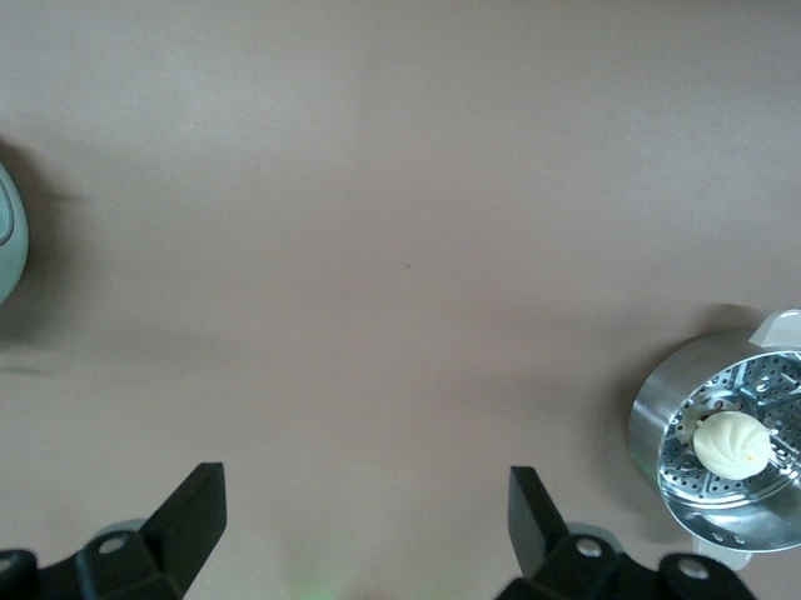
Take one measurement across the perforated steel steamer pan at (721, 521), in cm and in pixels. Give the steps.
Physical size ~ 23.9 cm
Edges: (715, 334), (715, 546)
Size in pixels = 546 - 334 = 212 px
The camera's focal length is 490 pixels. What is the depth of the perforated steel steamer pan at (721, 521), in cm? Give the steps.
Depth = focal length * physical size / size in pixels = 490 * 23.9 / 212 = 55.2 cm
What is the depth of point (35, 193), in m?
0.538
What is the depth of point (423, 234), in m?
0.539
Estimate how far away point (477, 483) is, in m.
0.614
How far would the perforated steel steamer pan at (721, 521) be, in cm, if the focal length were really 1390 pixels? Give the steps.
Depth = focal length * physical size / size in pixels = 1390 * 23.9 / 212 = 156.7 cm
